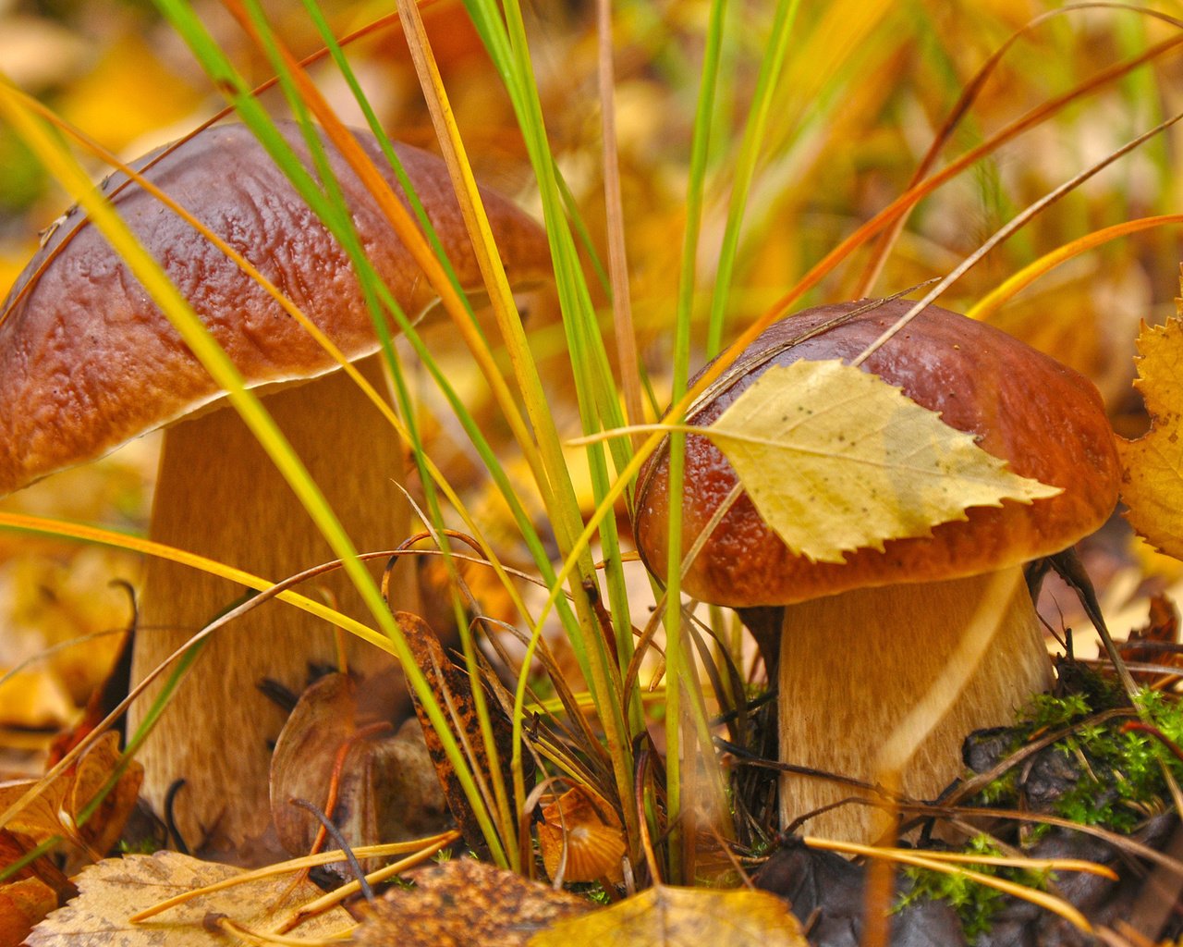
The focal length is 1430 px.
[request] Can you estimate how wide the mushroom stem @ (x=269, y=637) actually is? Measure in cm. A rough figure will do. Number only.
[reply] 5
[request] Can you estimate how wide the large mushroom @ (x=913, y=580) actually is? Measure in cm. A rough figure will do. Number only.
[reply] 7
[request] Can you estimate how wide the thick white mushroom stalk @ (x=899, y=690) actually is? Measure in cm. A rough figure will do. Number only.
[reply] 3
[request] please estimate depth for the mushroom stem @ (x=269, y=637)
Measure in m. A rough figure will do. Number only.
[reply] 0.25
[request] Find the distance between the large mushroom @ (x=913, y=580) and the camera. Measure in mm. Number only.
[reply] 171
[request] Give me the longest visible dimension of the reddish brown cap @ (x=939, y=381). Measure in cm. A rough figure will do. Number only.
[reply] 6
